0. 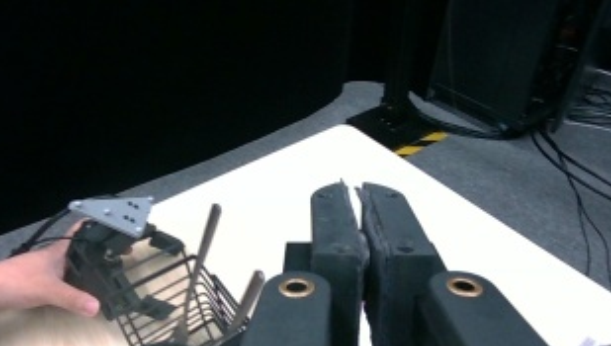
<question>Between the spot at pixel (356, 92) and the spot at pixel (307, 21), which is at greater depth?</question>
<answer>the spot at pixel (356, 92)</answer>
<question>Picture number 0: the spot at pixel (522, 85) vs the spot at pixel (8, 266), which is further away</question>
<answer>the spot at pixel (522, 85)</answer>
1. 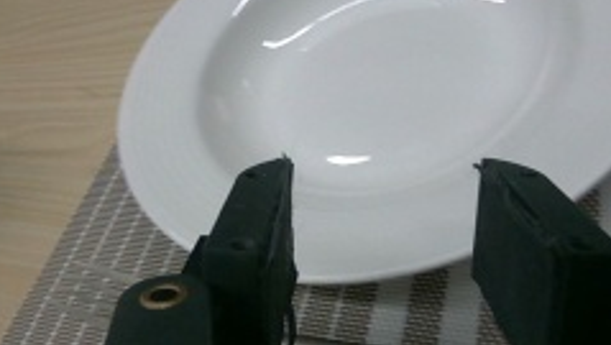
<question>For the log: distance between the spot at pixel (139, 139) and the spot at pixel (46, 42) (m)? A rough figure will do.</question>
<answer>0.2 metres</answer>
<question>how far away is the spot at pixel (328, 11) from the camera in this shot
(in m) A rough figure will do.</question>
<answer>0.3 metres</answer>
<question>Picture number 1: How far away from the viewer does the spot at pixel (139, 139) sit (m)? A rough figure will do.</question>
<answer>0.2 metres</answer>
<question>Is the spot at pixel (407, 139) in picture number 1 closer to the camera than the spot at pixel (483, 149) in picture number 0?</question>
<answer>yes</answer>
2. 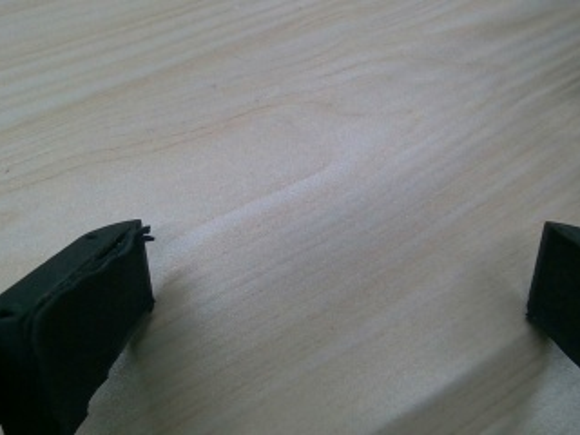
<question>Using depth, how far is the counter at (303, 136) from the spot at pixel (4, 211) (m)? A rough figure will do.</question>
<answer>0.1 metres</answer>
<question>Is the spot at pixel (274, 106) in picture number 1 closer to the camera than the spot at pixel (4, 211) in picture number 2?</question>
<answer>no</answer>
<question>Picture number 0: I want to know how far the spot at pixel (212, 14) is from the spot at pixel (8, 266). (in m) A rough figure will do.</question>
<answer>0.9 metres</answer>
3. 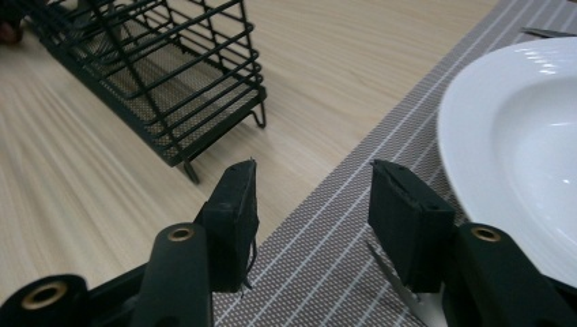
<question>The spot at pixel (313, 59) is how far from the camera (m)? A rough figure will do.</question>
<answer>0.3 metres</answer>
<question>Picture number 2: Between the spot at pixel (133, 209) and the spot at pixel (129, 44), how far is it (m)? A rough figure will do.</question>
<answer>0.1 metres</answer>
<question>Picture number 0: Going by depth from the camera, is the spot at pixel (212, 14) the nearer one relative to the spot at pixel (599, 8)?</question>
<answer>yes</answer>
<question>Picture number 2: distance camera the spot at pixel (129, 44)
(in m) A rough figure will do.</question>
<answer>0.2 metres</answer>
